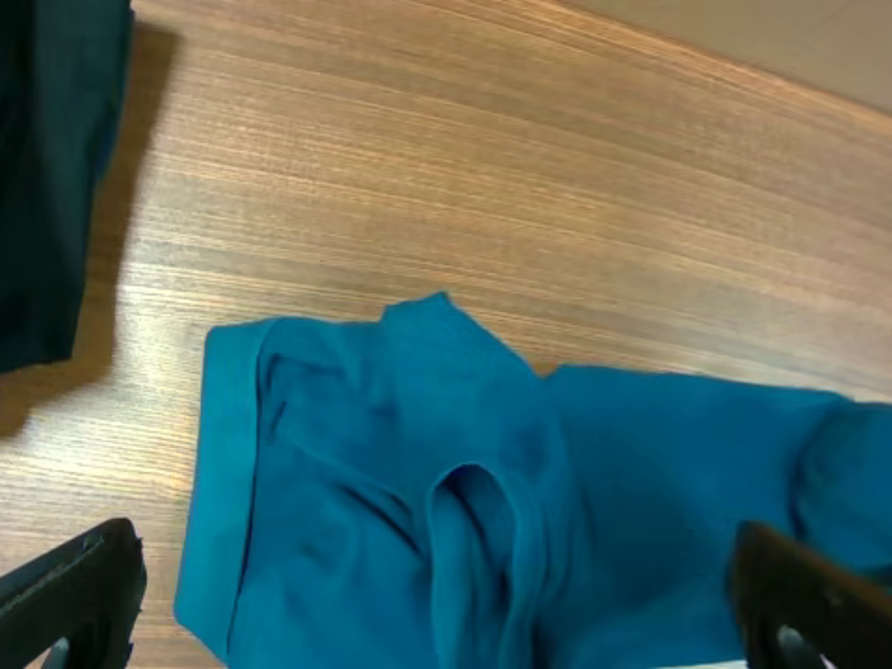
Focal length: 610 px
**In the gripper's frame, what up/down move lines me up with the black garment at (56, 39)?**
up: 7.4 cm

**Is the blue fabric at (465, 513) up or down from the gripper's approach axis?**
down

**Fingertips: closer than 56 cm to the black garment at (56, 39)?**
yes

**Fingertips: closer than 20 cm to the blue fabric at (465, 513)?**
no

